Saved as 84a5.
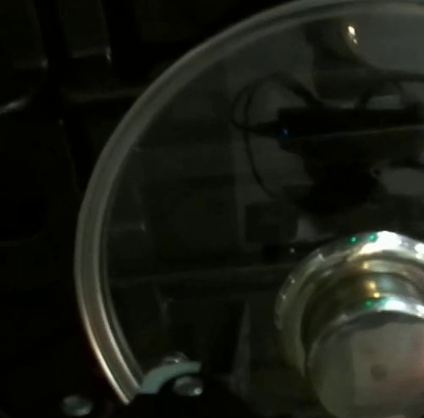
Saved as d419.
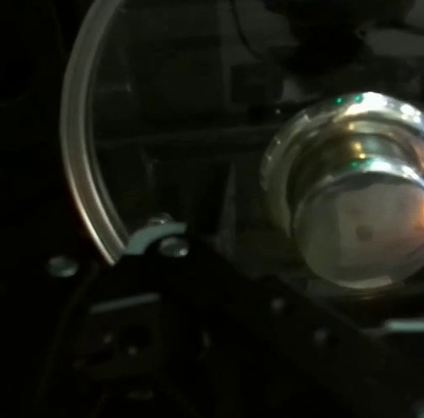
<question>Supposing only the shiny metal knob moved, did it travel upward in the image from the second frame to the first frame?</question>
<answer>no</answer>
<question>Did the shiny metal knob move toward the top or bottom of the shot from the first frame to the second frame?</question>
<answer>top</answer>
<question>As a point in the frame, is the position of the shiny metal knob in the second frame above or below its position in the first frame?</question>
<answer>above</answer>
